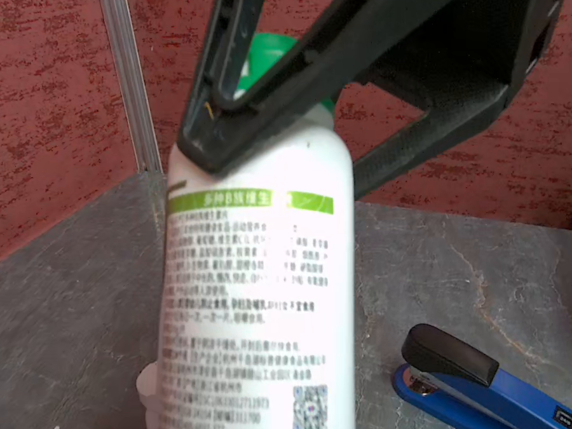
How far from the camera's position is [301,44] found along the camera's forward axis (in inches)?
3.47

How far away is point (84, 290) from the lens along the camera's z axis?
1.658 ft

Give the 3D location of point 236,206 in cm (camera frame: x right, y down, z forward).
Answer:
(-1.1, -0.1, 9.5)

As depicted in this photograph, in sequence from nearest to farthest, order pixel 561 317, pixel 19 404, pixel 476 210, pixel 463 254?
pixel 19 404
pixel 561 317
pixel 463 254
pixel 476 210

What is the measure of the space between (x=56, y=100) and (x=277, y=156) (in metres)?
0.681

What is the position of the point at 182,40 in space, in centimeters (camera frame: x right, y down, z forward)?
(-17.7, -27.5, 72.5)

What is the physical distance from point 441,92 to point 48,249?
23.55 inches

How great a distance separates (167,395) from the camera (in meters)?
0.096

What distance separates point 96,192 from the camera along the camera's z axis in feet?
2.445

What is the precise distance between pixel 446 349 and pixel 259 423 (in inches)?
11.00

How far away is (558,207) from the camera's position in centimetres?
62.0

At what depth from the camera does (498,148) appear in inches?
24.20

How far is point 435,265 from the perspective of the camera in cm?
51.4

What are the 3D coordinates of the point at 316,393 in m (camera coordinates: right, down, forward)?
(0.006, 0.036, 0.092)

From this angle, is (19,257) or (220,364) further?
(19,257)

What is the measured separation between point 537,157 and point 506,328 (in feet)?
0.910

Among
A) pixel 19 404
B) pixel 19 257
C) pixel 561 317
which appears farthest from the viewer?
pixel 19 257

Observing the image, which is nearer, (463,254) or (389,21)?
(389,21)

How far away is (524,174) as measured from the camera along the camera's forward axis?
2.026 ft

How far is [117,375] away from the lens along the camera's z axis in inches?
15.57

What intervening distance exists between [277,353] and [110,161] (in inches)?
30.33

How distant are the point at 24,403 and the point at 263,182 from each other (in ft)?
1.310

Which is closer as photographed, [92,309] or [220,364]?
[220,364]
